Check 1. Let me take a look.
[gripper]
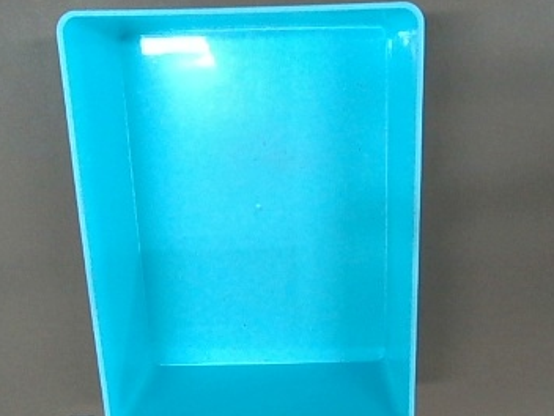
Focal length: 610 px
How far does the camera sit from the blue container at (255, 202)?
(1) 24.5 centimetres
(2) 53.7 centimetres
(2) 53.7 centimetres
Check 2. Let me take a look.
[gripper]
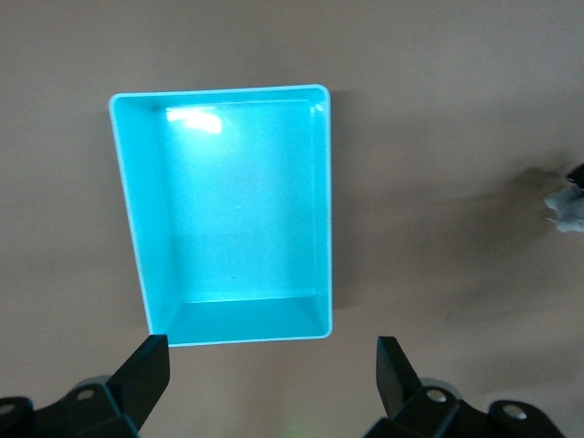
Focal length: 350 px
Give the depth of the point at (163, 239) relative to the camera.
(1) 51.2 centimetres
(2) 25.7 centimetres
(1) 51.2 centimetres
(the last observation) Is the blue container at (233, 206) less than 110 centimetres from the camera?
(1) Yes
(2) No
(1) Yes
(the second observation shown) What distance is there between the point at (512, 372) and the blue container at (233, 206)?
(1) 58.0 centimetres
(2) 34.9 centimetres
(1) 58.0 centimetres
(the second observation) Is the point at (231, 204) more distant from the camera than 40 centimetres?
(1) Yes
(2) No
(1) Yes
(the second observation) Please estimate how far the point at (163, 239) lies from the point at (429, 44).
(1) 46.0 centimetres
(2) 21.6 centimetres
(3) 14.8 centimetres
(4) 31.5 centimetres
(1) 46.0 centimetres
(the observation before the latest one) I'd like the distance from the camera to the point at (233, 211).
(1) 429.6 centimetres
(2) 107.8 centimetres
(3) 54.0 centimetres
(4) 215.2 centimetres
(3) 54.0 centimetres
